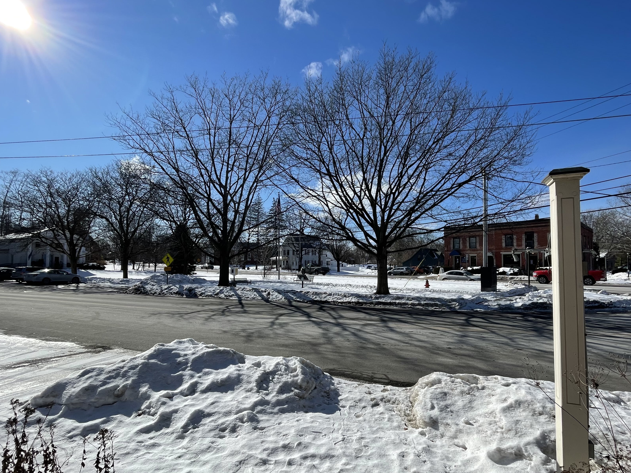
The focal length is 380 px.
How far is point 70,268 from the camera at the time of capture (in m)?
56.5

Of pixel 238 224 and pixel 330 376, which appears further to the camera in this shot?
pixel 238 224

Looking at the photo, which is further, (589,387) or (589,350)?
(589,350)

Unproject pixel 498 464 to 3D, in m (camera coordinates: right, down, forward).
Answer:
(1.56, 1.94, 3.08)

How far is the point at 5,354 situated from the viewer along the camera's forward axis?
7325 mm

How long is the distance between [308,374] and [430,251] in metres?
67.8

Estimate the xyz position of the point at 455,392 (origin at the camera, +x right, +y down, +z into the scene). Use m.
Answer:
(1.67, 1.85, 4.35)

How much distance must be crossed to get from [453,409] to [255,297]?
17022 mm

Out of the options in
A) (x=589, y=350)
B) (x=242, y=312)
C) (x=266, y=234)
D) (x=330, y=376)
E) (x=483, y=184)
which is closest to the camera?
(x=330, y=376)

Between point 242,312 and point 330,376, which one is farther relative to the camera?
point 242,312

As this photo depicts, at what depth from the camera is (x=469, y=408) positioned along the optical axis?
4.00m

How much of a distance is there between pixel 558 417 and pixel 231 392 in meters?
3.35

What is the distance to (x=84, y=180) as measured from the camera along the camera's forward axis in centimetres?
4066

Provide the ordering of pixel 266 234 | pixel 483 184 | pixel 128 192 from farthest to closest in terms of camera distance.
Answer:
pixel 128 192
pixel 266 234
pixel 483 184

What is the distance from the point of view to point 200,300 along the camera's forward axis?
18863 mm

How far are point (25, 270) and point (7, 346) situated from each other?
36418 mm

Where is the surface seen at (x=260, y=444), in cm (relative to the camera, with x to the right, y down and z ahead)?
(-49, 190, 338)

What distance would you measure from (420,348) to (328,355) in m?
2.04

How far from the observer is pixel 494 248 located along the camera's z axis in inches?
2273

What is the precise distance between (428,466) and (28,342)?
913 cm

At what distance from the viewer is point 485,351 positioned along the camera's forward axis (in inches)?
294

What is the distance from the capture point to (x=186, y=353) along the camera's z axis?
5385 mm

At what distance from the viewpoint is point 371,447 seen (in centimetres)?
338
